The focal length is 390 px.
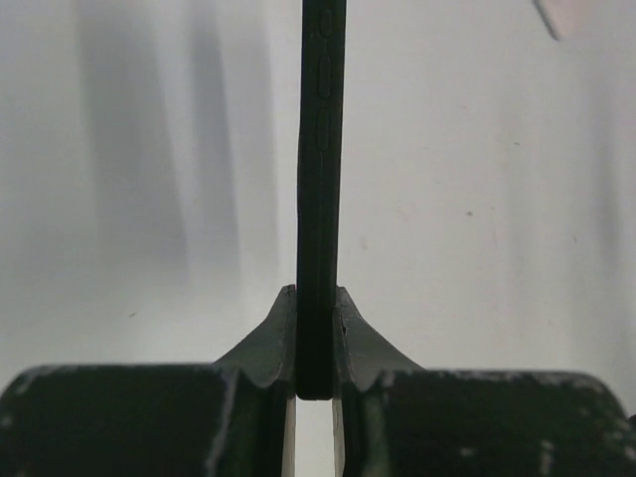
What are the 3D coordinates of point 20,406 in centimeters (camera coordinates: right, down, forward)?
(-2.5, 1.4, 3.2)

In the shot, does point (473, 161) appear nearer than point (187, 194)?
No

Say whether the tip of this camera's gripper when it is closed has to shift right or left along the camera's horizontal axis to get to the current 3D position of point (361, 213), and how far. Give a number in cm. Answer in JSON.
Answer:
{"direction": "right", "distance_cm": 3.0}

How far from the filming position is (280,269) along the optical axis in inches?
9.80

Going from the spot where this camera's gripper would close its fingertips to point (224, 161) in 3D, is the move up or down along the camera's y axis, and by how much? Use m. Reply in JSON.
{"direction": "up", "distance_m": 0.066}

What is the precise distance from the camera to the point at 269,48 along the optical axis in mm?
245

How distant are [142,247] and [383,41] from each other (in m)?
0.219

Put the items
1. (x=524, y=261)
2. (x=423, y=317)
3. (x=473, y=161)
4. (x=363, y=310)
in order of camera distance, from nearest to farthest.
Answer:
(x=363, y=310) → (x=423, y=317) → (x=473, y=161) → (x=524, y=261)

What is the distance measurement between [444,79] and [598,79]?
0.213m

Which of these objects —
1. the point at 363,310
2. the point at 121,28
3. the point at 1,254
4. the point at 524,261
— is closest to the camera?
the point at 1,254

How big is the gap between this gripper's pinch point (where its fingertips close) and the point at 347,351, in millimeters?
66

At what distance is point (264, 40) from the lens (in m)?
0.243

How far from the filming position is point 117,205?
20.8 centimetres

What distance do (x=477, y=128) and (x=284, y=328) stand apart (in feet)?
0.948

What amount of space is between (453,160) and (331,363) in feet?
0.803

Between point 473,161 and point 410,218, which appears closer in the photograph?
point 410,218

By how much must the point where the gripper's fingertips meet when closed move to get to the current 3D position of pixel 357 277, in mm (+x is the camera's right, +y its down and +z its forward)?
(27, 8, 124)

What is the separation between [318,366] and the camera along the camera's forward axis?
11.6cm

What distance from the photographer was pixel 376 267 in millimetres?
281

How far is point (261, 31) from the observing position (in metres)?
0.242

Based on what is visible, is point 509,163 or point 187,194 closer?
point 187,194

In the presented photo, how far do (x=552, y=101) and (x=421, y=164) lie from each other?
17.5cm

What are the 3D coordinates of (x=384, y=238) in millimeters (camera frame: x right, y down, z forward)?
(46, -3, 283)

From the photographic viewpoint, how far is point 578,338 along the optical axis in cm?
38.9

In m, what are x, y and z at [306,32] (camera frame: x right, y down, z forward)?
(-0.004, -0.058, 0.106)

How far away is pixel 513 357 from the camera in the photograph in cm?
34.6

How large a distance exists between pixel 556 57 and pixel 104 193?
407 millimetres
